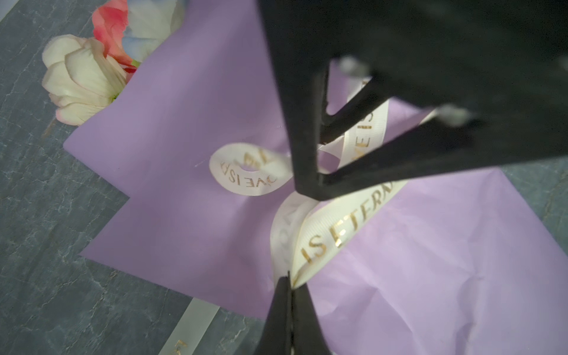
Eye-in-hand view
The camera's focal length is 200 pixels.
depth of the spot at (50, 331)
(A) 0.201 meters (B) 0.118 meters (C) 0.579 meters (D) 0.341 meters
A
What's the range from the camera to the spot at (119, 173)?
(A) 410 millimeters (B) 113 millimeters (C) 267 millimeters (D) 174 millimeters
D
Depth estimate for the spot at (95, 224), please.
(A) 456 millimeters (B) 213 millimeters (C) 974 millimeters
B
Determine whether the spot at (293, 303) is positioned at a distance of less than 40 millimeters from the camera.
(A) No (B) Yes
A
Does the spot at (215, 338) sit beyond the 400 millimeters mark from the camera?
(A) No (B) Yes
A
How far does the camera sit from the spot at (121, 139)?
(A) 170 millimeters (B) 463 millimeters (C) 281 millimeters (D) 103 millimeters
A
